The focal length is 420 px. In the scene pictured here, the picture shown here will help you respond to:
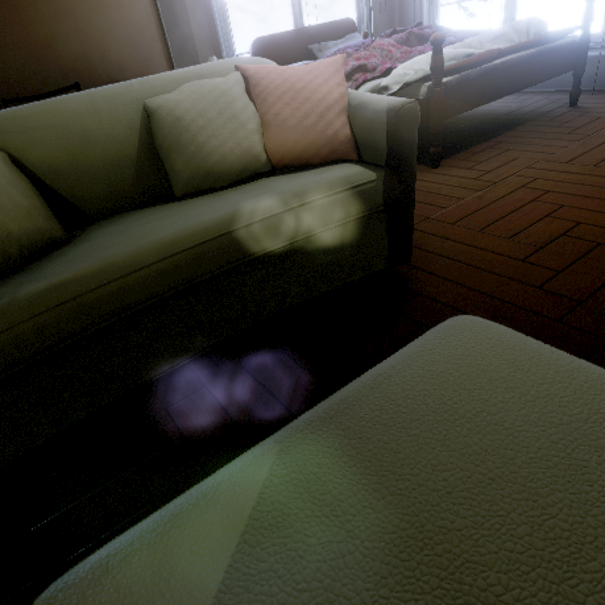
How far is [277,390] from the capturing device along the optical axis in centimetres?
132

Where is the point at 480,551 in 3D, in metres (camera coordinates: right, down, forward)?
(0.20, 0.29, 0.52)

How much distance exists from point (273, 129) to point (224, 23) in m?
3.15

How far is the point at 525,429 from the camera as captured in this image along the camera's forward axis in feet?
2.13

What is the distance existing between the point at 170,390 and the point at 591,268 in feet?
5.17

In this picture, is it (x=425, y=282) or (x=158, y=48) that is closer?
(x=425, y=282)

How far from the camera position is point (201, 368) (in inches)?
57.5

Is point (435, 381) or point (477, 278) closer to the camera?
point (435, 381)

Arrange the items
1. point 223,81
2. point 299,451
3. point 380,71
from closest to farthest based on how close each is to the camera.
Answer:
point 299,451, point 223,81, point 380,71

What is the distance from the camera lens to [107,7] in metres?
3.33

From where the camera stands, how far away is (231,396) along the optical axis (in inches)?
52.2

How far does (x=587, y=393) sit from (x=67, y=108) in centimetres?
165

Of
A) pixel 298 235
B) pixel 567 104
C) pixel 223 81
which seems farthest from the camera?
pixel 567 104

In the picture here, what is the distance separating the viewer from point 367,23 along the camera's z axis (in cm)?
487

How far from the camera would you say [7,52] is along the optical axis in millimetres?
3045

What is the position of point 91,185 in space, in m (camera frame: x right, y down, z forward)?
(-0.75, -0.42, 1.43)

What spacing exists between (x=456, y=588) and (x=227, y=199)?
1.25 meters

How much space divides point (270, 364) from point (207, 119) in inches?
35.6

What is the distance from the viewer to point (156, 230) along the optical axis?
1.30 meters

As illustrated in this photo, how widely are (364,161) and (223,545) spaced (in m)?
1.43

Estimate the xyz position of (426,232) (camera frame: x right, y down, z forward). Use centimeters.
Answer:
(59, -34, 208)

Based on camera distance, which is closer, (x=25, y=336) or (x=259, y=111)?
(x=25, y=336)

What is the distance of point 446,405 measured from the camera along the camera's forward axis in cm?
70
